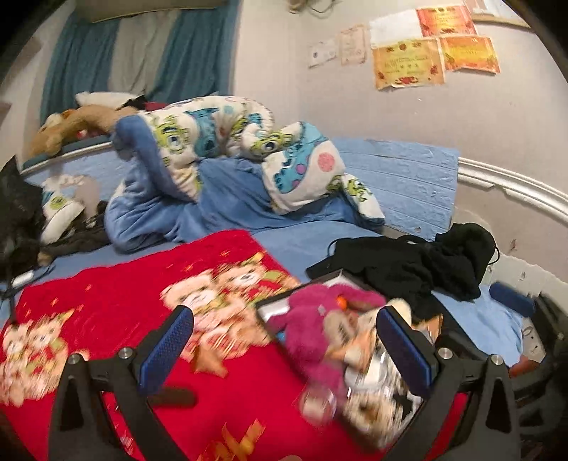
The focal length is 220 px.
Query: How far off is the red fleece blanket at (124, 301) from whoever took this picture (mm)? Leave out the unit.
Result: 398
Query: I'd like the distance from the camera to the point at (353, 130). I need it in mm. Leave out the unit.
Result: 963
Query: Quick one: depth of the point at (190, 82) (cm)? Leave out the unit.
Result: 133.6
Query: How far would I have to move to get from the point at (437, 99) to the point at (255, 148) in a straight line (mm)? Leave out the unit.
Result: 820
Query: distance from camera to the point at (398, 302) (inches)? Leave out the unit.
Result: 12.0
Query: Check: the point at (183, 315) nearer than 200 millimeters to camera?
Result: yep
